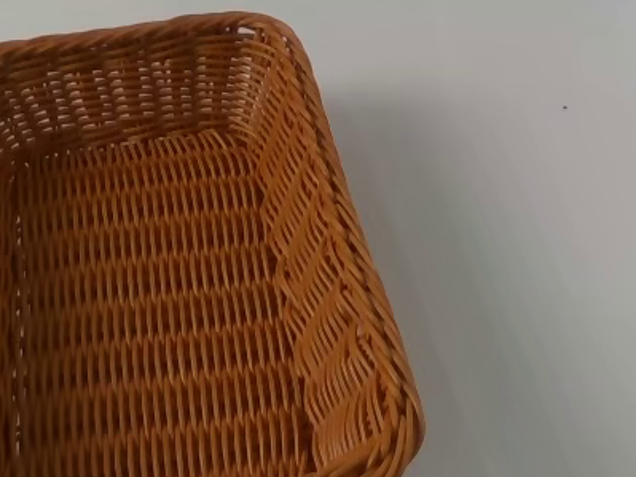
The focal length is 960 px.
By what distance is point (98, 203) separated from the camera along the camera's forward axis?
495 millimetres

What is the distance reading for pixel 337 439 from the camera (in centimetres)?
38.3

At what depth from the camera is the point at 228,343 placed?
435 mm

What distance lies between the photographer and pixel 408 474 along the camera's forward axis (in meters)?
0.405

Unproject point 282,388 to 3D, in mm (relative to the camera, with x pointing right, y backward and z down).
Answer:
(-15, -418, 66)

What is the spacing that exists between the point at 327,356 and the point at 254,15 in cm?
20.0

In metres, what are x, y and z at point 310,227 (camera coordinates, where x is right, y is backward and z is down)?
(-0.004, -0.436, -0.005)

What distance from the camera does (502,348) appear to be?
0.447m

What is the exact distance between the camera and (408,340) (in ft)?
1.476

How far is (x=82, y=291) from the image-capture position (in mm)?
459

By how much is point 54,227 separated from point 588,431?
27.2 cm

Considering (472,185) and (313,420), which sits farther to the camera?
(472,185)

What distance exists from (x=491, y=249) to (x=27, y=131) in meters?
0.252

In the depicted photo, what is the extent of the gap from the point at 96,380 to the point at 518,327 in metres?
0.196

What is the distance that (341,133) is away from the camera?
54.1 centimetres

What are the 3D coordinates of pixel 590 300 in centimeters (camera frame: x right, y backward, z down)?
(12.9, -46.5, 3.0)

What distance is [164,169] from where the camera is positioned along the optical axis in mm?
512

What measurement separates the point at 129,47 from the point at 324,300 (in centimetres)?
18.4

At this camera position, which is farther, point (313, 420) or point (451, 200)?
point (451, 200)

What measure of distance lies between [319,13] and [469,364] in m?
0.273

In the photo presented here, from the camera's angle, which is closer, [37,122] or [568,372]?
[568,372]
